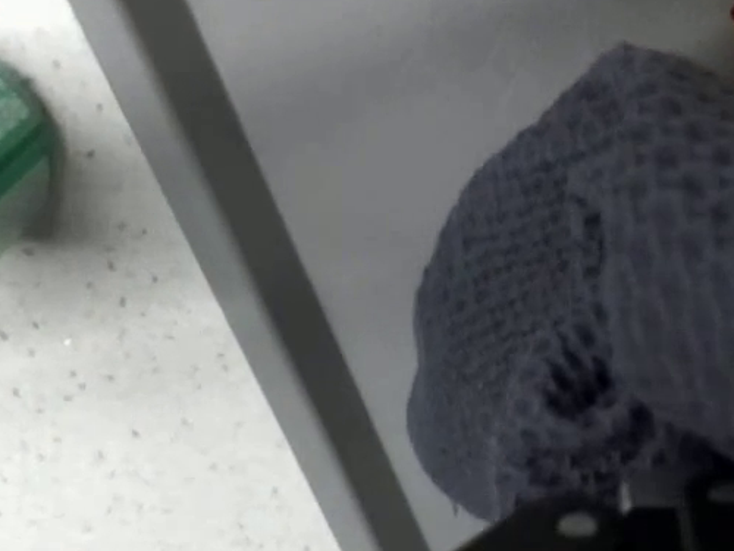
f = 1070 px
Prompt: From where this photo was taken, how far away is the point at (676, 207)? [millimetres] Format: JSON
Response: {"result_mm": 126}

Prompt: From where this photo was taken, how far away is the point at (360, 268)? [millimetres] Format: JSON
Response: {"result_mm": 299}

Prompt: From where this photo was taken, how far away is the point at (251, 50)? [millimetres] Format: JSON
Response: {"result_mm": 277}

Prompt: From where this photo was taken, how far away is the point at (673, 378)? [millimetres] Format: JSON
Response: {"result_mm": 127}

